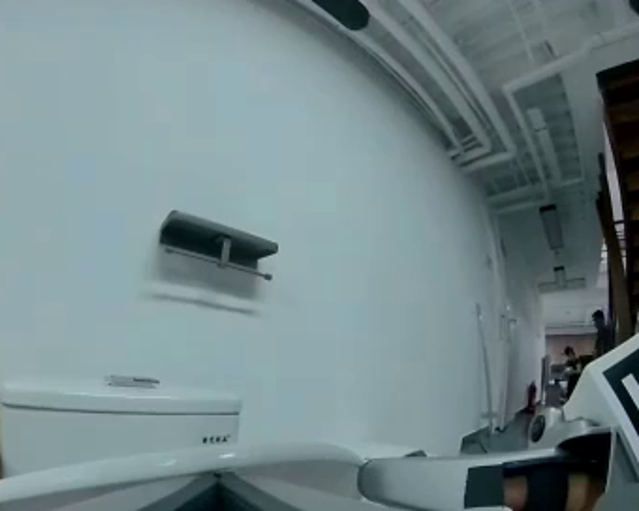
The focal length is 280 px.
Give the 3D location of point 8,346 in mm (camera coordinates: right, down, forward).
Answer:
(-571, 137, 302)

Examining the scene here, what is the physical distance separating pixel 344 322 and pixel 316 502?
0.94 metres

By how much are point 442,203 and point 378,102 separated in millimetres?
748

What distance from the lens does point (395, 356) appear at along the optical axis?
3.903ft

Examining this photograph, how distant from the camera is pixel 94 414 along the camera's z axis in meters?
0.23

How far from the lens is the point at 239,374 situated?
25.80 inches

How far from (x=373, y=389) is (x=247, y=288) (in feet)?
2.12

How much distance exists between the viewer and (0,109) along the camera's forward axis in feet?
1.33

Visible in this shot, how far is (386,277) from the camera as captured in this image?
4.121 feet

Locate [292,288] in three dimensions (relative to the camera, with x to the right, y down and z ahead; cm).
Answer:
(-7.8, 9.6, 85.9)

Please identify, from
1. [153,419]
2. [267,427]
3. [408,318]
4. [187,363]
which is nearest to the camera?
[153,419]

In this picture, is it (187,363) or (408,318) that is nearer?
(187,363)

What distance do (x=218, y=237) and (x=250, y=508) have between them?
0.63 meters

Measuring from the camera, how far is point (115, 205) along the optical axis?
0.55 m

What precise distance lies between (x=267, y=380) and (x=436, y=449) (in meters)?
1.26

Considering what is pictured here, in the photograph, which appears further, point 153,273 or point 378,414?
point 378,414

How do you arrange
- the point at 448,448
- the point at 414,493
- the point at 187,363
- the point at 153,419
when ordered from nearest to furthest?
the point at 414,493 → the point at 153,419 → the point at 187,363 → the point at 448,448

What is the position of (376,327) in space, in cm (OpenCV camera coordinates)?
(23.0, 27.0, 112.6)

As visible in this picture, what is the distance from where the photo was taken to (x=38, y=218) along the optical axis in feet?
1.37

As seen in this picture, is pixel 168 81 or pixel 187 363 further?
pixel 168 81

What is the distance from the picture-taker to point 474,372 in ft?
6.30

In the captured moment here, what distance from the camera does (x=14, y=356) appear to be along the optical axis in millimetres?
304

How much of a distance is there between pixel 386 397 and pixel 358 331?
0.32 meters
